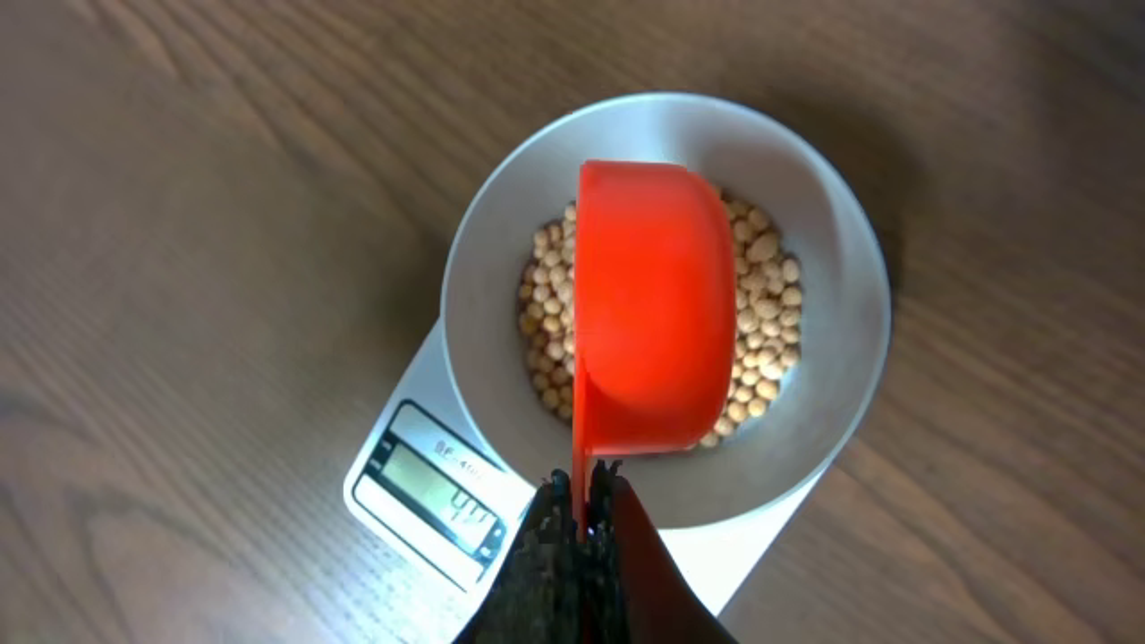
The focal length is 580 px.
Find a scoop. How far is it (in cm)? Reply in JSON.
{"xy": [653, 297], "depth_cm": 9.2}
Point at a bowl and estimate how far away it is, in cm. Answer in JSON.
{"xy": [702, 485], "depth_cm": 17.0}
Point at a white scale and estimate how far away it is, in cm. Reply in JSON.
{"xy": [432, 491], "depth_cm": 23.9}
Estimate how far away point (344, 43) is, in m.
0.271
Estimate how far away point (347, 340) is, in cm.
26.8
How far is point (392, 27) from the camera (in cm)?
26.6
